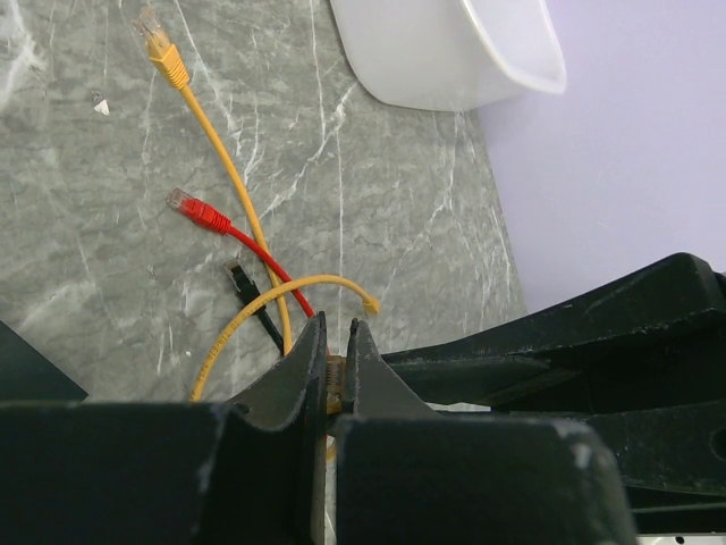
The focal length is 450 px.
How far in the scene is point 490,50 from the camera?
378 mm

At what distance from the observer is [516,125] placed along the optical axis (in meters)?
0.73

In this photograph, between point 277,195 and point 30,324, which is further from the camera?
point 277,195

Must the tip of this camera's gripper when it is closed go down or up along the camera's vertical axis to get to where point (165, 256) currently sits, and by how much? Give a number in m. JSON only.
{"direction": "up", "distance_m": 0.030}

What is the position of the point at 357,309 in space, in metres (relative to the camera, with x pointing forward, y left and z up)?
(0.414, 0.003, -0.032)

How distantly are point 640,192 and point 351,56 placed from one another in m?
0.47

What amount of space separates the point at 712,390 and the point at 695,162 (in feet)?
2.03

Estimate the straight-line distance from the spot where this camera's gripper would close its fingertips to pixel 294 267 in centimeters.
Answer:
22.2

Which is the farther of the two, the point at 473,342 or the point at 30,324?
the point at 30,324

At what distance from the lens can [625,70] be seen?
62.2cm

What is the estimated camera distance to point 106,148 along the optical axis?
0.869ft

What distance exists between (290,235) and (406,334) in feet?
0.57

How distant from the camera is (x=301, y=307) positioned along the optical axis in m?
0.36

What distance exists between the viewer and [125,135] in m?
0.28

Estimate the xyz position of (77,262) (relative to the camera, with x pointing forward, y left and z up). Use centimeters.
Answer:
(24.3, 15.6, 0.7)

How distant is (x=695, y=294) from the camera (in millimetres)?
122

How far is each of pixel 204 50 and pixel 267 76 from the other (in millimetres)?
58

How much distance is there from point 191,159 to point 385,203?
223 millimetres

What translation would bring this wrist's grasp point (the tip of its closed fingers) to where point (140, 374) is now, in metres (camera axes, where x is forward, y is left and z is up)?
(0.108, 0.123, -0.040)

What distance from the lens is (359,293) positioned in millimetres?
385

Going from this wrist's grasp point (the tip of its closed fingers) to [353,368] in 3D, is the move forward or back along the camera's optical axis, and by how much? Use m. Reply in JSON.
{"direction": "back", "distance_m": 0.050}

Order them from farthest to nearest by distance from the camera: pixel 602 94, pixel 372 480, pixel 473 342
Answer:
pixel 602 94 → pixel 473 342 → pixel 372 480

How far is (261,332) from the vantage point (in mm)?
328

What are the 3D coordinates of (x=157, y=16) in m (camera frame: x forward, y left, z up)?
(0.306, 0.142, 0.180)

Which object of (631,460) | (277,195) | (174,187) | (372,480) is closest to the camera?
(372,480)

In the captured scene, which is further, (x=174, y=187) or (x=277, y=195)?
(x=277, y=195)

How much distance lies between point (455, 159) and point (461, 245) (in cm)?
12.9
